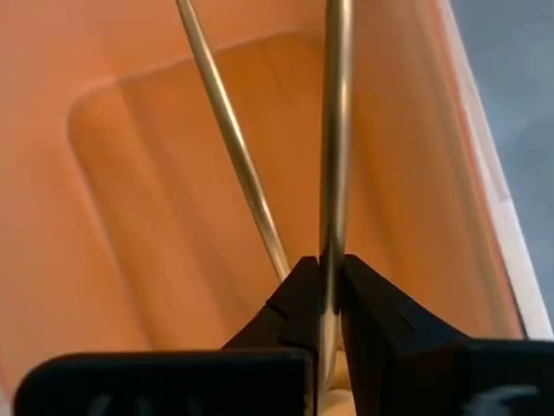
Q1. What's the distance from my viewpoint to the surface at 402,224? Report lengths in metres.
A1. The camera is 0.157 m from the surface at 402,224.

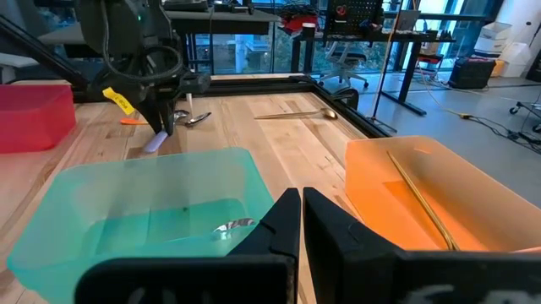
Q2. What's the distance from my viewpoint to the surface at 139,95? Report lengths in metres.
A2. The camera is 0.354 m from the surface at 139,95.

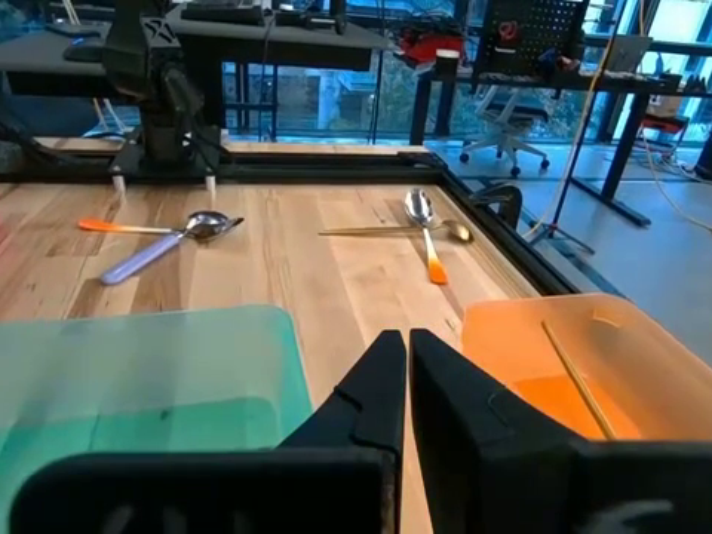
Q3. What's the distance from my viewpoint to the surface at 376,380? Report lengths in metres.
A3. The camera is 0.076 m from the surface at 376,380.

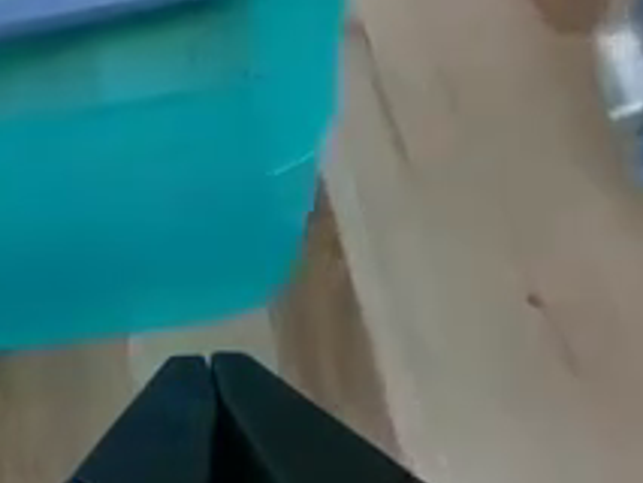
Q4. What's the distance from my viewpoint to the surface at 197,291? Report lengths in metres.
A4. The camera is 0.175 m from the surface at 197,291.

